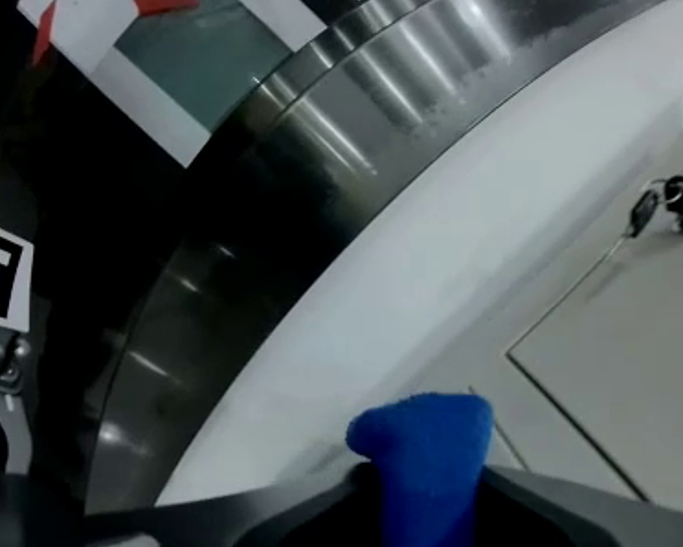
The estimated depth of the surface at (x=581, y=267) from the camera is 0.137m.
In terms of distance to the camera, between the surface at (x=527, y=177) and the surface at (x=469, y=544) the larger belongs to the surface at (x=527, y=177).
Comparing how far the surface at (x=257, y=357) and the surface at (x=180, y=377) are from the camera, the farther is the surface at (x=257, y=357).
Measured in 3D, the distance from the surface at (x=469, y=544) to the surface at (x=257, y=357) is 0.203m.
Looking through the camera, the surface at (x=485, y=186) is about 0.200m away.
